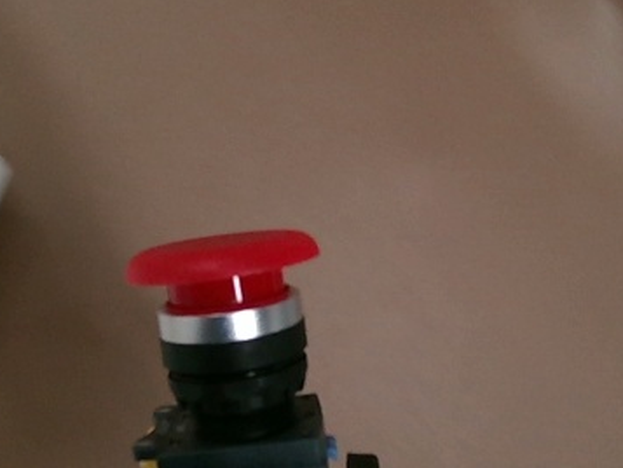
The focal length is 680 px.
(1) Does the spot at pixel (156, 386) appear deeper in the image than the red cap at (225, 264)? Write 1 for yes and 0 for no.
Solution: 1
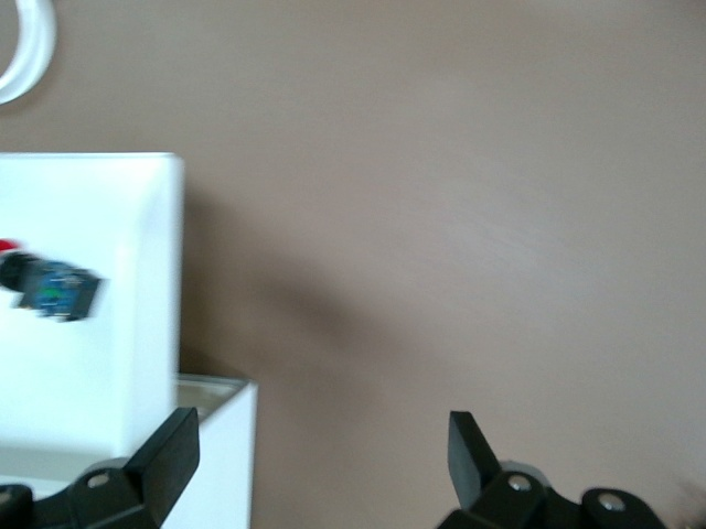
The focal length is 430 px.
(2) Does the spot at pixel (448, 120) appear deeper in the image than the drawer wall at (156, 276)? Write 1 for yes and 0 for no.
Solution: 1
